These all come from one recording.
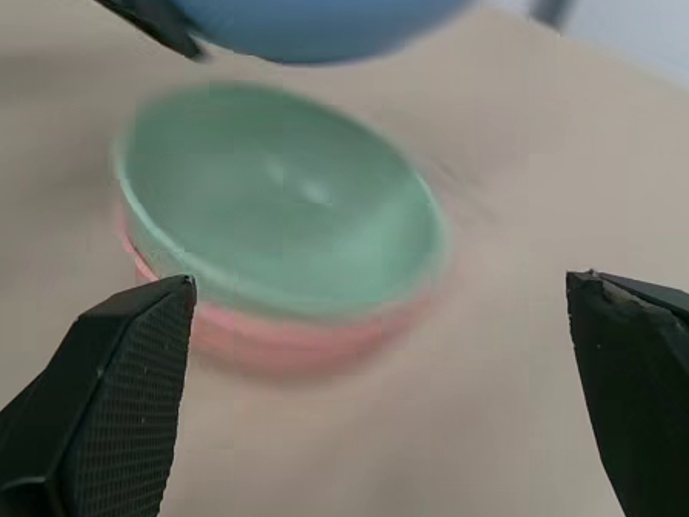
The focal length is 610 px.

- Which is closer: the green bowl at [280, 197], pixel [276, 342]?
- Pixel [276, 342]
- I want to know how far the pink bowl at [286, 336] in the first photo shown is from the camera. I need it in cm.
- 24.0cm
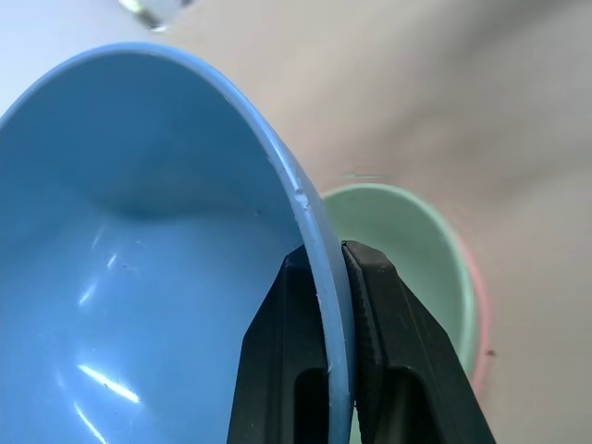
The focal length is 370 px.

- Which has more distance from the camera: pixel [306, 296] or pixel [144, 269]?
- Pixel [144, 269]
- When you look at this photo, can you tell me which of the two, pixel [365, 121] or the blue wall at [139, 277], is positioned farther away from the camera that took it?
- Pixel [365, 121]
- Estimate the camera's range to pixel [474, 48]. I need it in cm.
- 24.9cm
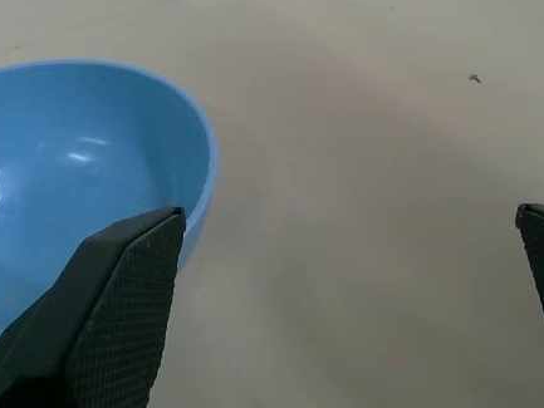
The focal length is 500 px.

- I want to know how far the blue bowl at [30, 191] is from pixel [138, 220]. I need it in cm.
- 15.6cm
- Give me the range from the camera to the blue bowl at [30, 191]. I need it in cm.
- 22.5cm
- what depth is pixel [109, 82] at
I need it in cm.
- 22.7cm
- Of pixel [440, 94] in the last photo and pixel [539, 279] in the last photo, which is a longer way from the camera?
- Pixel [440, 94] in the last photo
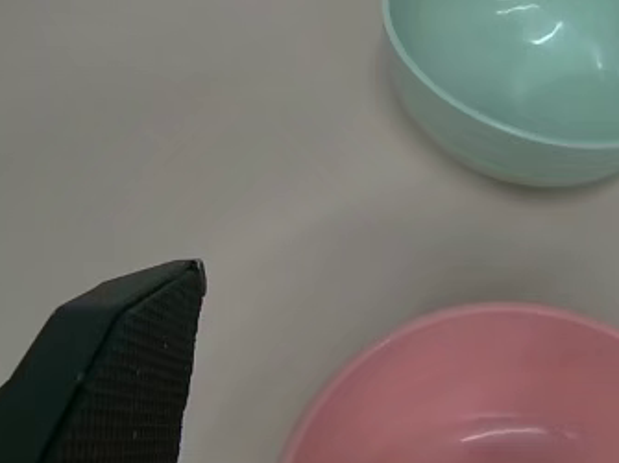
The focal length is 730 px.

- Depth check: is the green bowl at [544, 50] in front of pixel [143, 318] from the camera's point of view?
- No
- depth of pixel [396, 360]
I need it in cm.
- 19.6cm
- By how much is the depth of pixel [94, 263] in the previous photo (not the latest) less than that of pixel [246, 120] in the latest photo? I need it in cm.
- 23.2cm
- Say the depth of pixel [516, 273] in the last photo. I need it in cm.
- 27.1cm
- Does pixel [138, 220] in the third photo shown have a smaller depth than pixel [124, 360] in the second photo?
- Yes
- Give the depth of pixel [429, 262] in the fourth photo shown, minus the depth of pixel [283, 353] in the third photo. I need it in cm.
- 8.7cm
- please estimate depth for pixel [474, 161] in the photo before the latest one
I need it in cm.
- 25.8cm
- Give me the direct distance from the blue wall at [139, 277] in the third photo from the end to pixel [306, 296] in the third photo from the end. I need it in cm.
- 10.0cm
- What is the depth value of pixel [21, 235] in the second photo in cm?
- 14.2cm
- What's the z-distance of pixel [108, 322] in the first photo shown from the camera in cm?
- 7.6cm
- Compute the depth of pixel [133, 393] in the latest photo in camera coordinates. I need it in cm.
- 7.8cm
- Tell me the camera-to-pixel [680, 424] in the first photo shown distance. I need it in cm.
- 6.8cm
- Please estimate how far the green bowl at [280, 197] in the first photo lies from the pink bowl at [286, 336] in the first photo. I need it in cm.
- 8.8cm
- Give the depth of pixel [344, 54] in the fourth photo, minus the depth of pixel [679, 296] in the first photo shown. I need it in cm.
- 25.0cm
